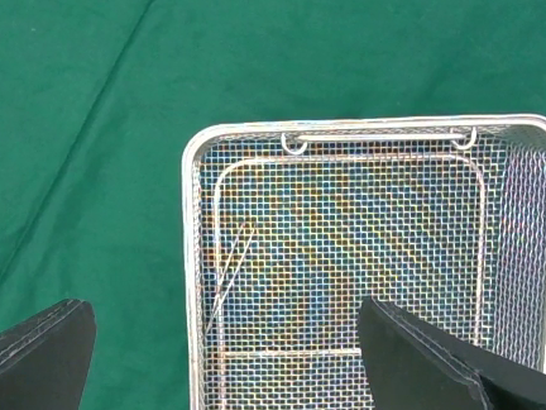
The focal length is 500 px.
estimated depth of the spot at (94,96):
37.0 centimetres.
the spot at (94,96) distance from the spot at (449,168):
27.7 centimetres.
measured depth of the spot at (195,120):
37.9 centimetres.
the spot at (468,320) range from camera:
41.1 centimetres.
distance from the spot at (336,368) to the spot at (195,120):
22.7 centimetres.
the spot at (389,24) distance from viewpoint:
38.8 centimetres.
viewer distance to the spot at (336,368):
40.3 centimetres.
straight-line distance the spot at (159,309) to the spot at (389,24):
27.9 centimetres.
